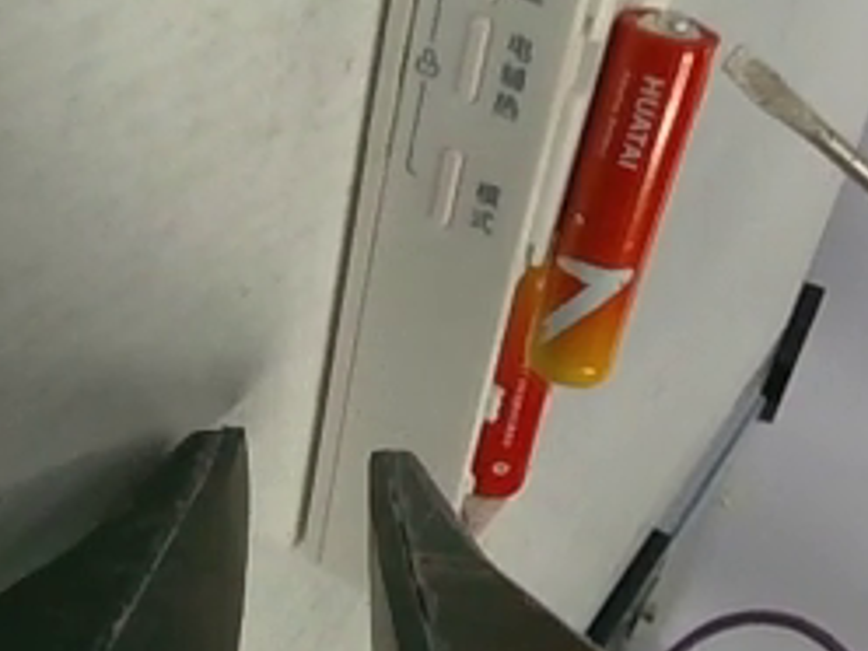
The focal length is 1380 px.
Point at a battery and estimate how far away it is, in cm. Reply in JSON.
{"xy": [656, 61], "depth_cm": 14.1}
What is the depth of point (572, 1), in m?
0.134
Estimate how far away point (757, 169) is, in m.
0.412
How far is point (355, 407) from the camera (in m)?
0.173
